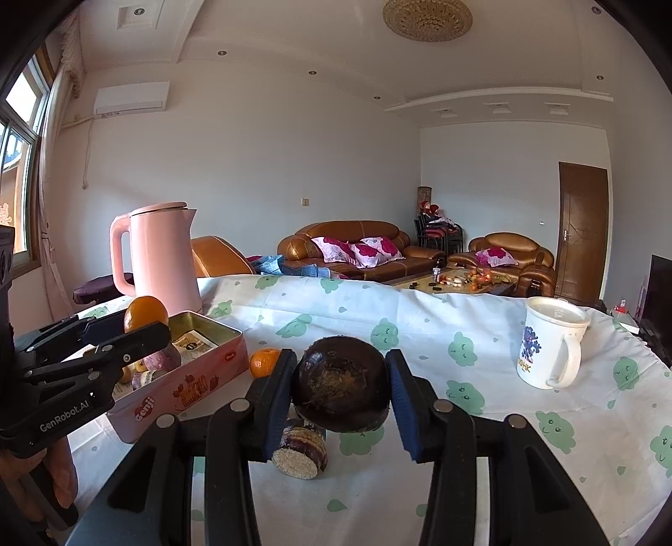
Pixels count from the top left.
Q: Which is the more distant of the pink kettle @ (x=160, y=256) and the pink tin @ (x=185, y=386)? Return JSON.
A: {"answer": "pink kettle"}
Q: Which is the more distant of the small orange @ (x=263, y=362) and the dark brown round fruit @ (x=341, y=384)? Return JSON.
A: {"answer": "small orange"}
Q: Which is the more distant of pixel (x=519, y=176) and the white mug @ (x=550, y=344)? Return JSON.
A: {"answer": "pixel (x=519, y=176)"}
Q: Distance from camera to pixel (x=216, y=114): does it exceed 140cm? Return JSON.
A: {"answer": true}
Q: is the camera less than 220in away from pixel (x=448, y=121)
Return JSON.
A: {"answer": true}
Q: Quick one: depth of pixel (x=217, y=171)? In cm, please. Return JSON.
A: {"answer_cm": 222.4}
